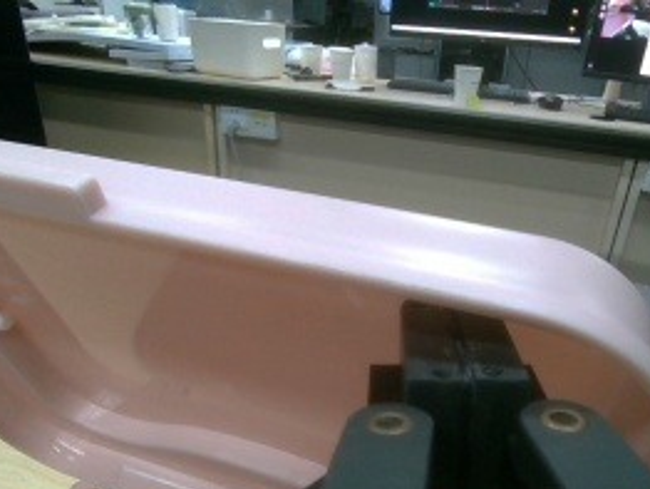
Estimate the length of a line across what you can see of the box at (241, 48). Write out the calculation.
Physical span ~ 26.1 cm
Edges: (192, 48), (284, 48)
Span in pixels = 284 - 192 = 92 px
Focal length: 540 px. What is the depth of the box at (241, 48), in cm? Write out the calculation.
Distance from the camera = focal length * physical span / span in pixels = 540 * 26.1 / 92 = 153.2 cm
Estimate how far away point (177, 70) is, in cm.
156.5
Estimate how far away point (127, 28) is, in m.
1.918
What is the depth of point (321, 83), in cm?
157.4
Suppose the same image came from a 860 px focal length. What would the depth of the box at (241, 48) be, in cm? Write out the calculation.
Distance from the camera = focal length * physical span / span in pixels = 860 * 26.1 / 92 = 244.0 cm
